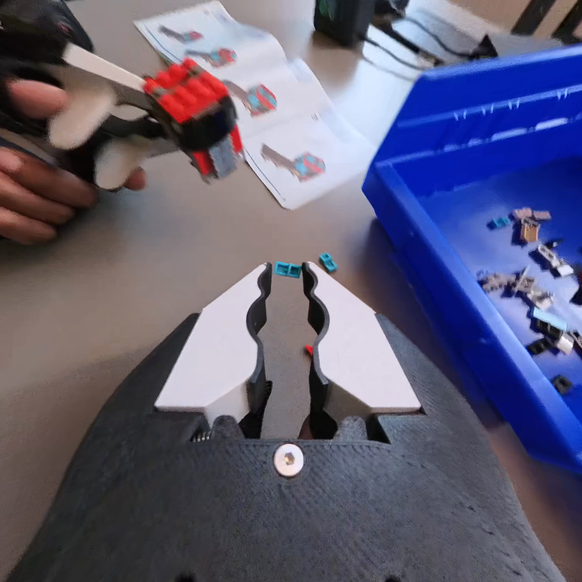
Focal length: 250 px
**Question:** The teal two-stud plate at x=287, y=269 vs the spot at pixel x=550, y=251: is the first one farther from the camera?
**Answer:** Nope

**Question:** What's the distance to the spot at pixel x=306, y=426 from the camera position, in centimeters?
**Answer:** 16.1 centimeters

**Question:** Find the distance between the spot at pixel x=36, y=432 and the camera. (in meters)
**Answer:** 0.152 meters

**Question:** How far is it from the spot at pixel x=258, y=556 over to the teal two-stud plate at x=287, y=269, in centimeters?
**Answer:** 12.7 centimeters

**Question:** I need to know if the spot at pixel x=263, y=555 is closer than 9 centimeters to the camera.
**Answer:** Yep

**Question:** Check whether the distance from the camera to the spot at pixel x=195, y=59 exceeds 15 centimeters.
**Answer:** Yep

